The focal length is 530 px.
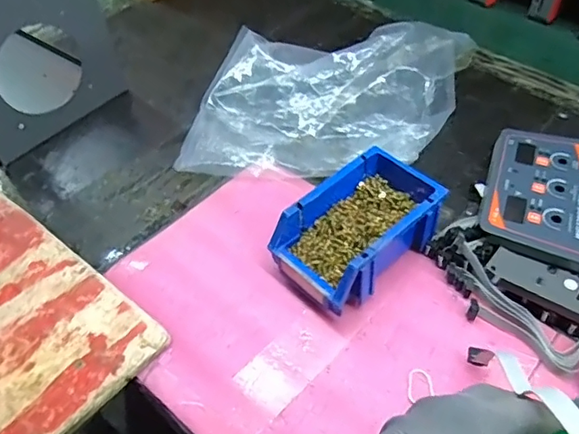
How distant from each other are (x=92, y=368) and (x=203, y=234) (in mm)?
176

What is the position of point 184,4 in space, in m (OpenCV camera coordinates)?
(-0.197, -0.404, 1.015)

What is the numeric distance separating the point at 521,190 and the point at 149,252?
410 mm

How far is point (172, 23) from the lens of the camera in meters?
0.968

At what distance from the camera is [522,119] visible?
0.694m

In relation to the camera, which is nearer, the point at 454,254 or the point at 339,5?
the point at 454,254

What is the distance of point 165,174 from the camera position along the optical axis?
66.7 cm

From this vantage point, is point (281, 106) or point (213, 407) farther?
point (281, 106)

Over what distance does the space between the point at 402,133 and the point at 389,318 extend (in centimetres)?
23.4

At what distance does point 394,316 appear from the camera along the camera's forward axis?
0.511 metres

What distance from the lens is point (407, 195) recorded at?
0.558 meters

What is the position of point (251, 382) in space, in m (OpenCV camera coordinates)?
(-0.034, 0.148, 0.471)

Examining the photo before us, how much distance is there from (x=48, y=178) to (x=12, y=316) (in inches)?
8.52

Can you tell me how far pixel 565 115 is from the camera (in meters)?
0.688

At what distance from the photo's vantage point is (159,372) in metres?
0.488

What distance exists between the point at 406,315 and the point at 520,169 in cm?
22.3

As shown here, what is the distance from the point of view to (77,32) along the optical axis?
2.290ft

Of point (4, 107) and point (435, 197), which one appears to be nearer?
point (435, 197)

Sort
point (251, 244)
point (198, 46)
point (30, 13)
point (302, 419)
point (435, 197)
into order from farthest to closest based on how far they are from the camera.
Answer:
point (198, 46) > point (30, 13) > point (251, 244) > point (435, 197) > point (302, 419)

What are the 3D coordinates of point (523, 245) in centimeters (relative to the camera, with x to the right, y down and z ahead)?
(23.8, 2.9, 52.1)

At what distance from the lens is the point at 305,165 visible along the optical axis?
25.22 inches

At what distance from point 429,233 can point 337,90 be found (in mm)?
257

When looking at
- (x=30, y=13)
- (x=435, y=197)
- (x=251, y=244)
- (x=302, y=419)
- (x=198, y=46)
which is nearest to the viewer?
(x=302, y=419)
